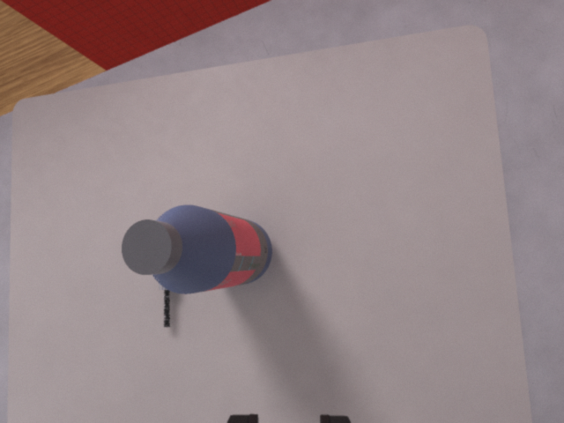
Straight-line distance, the spot at (206, 336) to the bottle at pixel (197, 249)?
Around 159 mm.
I'd like the distance from the camera to the bottle at pixel (197, 249).
About 261 mm.
If you measured straight from the bolt at pixel (166, 307) to the spot at (183, 345) with a ruler, what would you get?
Somewhere around 38 mm.
Give the depth of the bolt at pixel (166, 307) relative to the camera.
I'd say 394 mm.
the depth at the spot at (25, 381)?
430 mm.
What's the depth of the spot at (393, 113) in this frame?
Approximately 374 mm.
